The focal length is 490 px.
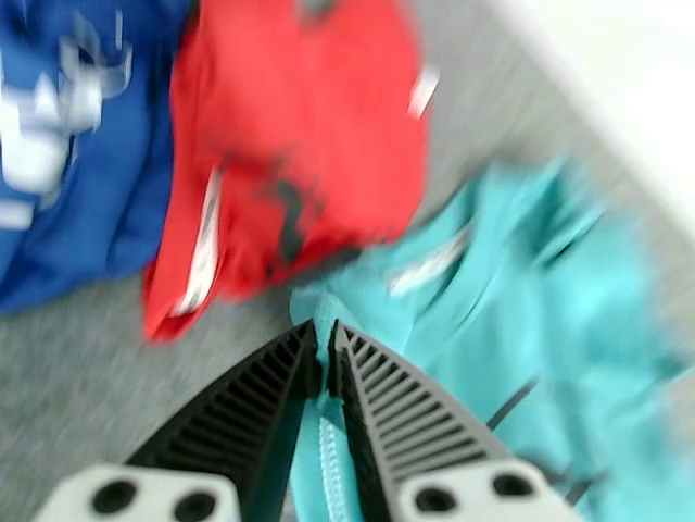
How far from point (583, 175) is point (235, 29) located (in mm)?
222

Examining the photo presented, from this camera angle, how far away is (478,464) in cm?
7.9

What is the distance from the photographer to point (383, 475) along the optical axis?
7.8 cm

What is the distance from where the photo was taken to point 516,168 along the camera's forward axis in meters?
0.288

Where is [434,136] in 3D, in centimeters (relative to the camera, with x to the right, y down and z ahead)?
(5.4, -6.9, 28.2)

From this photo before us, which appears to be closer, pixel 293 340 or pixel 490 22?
pixel 293 340

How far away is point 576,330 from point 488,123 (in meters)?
0.126

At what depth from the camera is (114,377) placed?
0.217 metres

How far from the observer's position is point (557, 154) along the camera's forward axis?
0.298m

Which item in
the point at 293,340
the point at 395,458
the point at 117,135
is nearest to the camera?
the point at 395,458

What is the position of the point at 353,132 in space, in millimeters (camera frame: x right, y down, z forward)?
(6, -52, 208)

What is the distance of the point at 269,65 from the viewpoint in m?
0.193

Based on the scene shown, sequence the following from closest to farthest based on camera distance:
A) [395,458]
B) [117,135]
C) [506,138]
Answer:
[395,458] → [117,135] → [506,138]

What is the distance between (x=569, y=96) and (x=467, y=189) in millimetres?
103

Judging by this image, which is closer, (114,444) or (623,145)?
(114,444)

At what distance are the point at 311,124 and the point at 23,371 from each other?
0.159m

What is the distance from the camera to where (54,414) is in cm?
20.8

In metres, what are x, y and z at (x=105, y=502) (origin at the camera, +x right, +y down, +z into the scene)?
(-0.033, 0.034, 0.069)

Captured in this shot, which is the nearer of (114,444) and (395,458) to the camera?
(395,458)

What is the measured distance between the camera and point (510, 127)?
11.52 inches

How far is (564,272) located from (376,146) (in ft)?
0.387

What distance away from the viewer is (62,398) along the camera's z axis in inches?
8.26

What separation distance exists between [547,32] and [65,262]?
300 mm
